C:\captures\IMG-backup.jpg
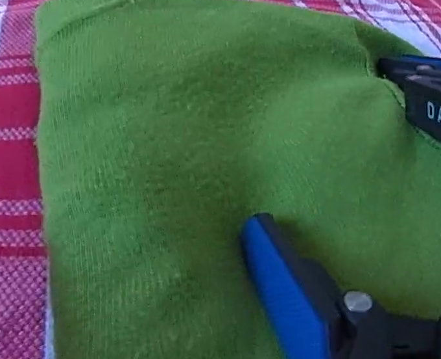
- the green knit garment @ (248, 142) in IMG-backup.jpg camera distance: 142 mm
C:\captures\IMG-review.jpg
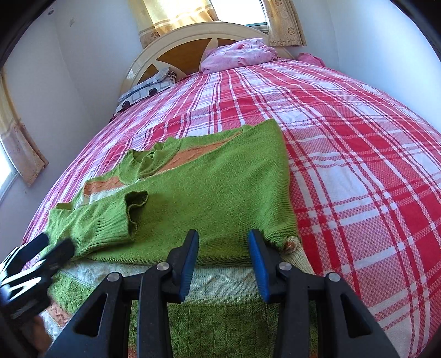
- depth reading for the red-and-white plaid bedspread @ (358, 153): 139 mm
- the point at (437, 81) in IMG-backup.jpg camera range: 140 mm
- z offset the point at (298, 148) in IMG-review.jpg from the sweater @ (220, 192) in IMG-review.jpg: 29 mm
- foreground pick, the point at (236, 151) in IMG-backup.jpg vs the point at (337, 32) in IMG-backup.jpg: the point at (236, 151) in IMG-backup.jpg
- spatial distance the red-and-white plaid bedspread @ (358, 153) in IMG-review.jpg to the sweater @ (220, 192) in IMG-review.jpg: 157 mm
